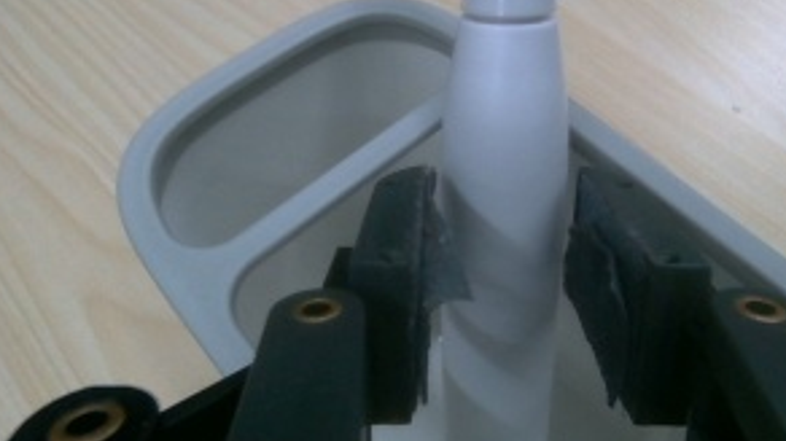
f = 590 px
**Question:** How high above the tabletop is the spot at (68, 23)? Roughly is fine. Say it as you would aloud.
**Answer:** zero inches

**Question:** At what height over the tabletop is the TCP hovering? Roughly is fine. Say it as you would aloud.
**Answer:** four inches

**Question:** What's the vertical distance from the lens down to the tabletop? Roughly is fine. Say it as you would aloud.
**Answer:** eight inches

